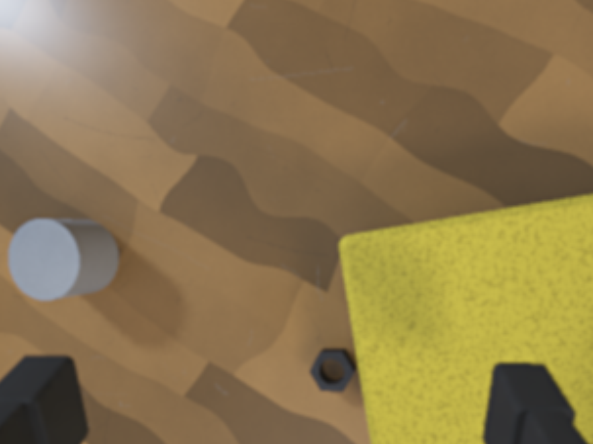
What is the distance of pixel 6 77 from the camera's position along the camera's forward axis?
207mm

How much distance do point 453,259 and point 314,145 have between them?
0.211 feet

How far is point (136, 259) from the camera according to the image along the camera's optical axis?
7.58 inches

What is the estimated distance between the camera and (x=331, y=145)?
6.86 inches

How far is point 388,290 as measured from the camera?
138mm

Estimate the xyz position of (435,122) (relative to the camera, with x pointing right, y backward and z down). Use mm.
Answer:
(44, -166, -31)

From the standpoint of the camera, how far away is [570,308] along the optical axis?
0.126 metres

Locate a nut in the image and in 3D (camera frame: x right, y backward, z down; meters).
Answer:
(323, 378), at (0.009, -0.169, 0.051)

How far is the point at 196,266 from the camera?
0.186 m

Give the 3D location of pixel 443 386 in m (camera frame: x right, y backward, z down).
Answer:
(0.038, -0.133, 0.043)

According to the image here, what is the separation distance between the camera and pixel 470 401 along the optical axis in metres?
0.132

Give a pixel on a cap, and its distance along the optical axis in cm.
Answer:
(61, 257), 17.5 cm

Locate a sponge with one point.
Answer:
(572, 304)

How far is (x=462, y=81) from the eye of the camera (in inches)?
6.45
